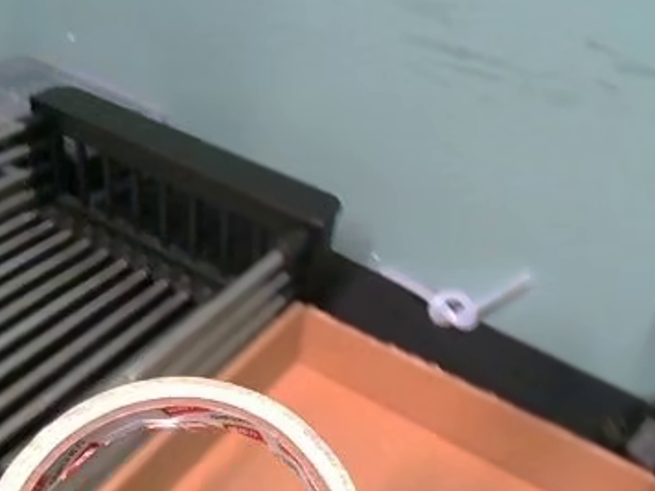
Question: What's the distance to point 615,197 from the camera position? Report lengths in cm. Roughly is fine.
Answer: 38cm

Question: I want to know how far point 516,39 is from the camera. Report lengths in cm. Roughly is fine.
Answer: 38cm

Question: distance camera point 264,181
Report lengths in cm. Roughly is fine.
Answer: 40cm

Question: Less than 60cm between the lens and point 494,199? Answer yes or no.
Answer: yes

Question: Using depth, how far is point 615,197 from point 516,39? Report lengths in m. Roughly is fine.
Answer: 0.10m

